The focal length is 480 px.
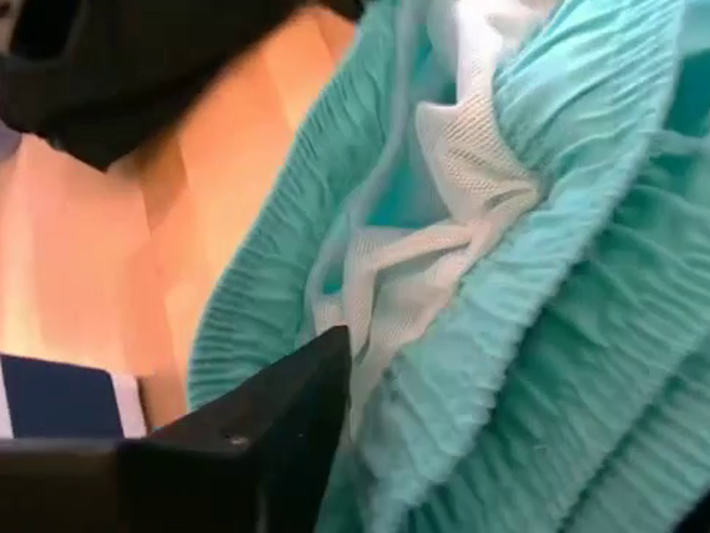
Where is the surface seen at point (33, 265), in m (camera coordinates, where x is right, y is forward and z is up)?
(-0.285, 0.455, 0.000)

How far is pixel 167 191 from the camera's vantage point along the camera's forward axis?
1.252 feet

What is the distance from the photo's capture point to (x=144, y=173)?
15.85 inches

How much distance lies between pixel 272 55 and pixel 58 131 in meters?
0.179

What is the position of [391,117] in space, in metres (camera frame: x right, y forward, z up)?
(0.010, 0.128, 0.040)

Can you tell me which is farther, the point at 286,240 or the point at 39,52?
the point at 39,52

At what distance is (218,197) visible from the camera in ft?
1.152

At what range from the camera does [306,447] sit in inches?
2.84

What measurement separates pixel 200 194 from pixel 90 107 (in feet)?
0.377

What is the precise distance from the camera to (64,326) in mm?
409

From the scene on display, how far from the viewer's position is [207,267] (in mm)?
340

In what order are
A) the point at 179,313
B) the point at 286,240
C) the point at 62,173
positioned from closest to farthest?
the point at 286,240 < the point at 179,313 < the point at 62,173

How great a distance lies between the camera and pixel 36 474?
0.038 metres

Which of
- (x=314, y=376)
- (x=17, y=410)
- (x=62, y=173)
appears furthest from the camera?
(x=62, y=173)

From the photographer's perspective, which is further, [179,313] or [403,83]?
[179,313]

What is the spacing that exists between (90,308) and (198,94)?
189 millimetres

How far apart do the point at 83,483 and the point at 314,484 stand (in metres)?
0.045

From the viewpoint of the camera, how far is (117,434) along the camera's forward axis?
12.14 inches

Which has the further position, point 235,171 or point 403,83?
point 235,171

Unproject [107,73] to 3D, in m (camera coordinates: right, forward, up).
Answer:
(-0.185, 0.381, 0.145)

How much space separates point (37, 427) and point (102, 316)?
0.131 m

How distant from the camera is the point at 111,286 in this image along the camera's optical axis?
0.390 m

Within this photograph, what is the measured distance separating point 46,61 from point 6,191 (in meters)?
0.420
